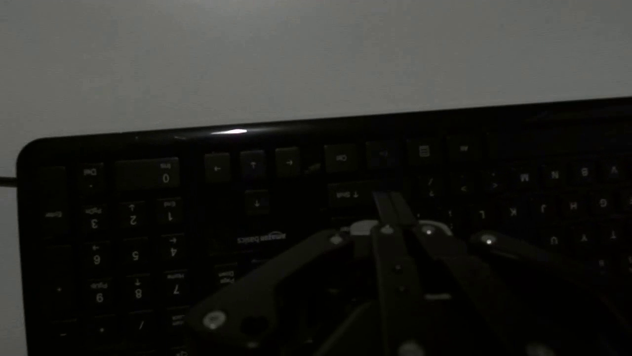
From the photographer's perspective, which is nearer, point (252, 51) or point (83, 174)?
point (83, 174)

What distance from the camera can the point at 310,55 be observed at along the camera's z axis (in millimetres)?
214

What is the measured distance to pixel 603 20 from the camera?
230 millimetres

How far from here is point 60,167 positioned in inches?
7.42

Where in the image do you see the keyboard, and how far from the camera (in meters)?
(133, 238), 0.190 meters

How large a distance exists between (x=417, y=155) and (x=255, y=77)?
104 mm

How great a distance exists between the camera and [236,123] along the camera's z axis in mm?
211

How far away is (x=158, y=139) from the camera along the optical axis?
0.640 feet

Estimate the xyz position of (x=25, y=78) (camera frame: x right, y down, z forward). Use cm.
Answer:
(-16.1, -5.5, 20.0)

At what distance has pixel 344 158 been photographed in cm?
20.2

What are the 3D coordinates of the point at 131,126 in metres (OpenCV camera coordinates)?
(-0.106, -0.030, 0.206)

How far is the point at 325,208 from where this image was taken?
20.1 centimetres

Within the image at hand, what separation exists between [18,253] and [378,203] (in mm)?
200

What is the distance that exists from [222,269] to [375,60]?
5.86 inches

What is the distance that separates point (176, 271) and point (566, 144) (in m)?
0.23

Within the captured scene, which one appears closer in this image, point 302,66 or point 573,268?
point 573,268

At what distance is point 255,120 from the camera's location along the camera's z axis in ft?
0.70

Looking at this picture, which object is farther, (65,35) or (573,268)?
(65,35)
